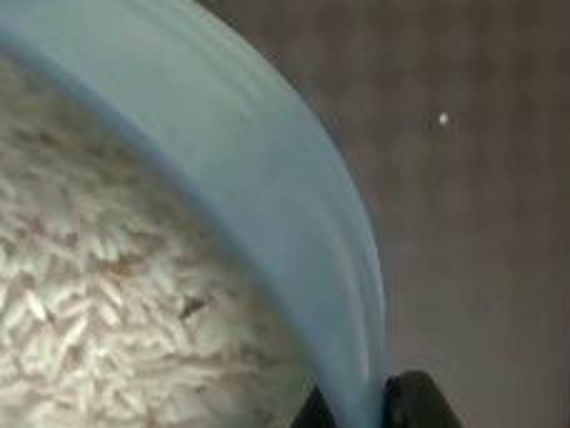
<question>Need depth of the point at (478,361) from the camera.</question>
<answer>Its depth is about 304 mm.</answer>
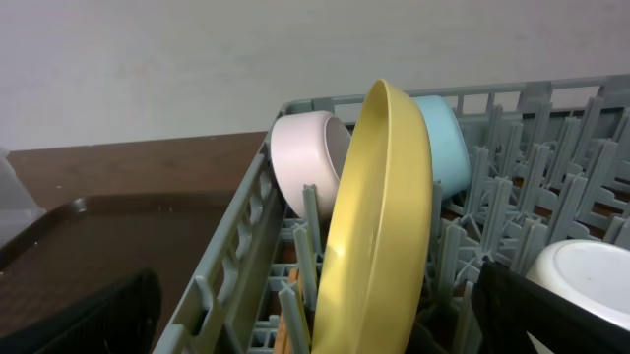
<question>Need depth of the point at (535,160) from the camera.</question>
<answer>Its depth is about 302 mm.</answer>
